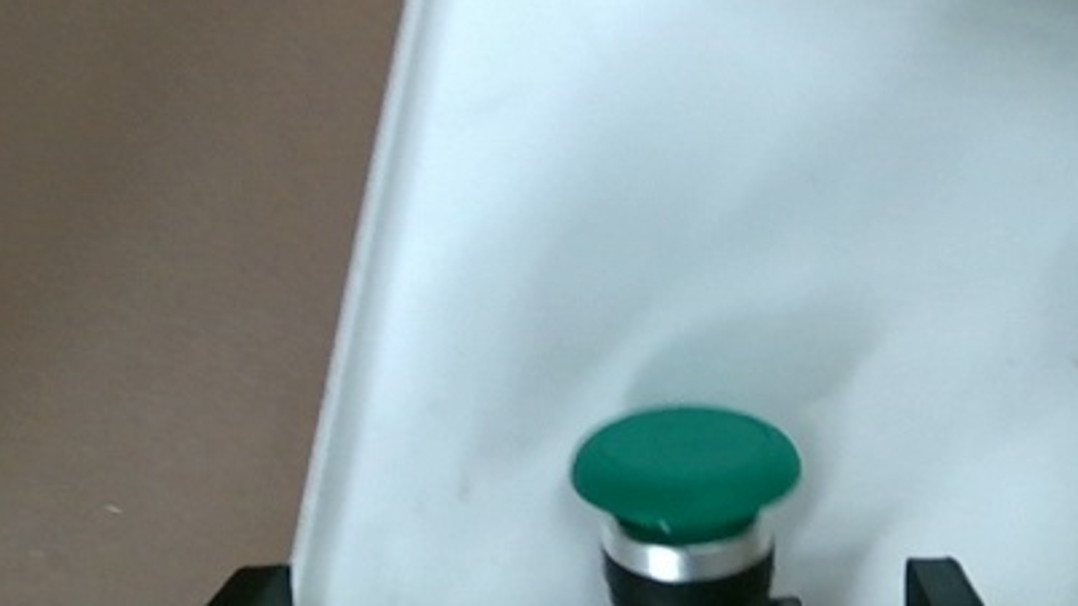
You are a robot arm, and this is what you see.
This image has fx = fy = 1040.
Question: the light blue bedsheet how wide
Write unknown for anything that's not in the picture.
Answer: unknown

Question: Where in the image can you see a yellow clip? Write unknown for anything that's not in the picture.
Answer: unknown

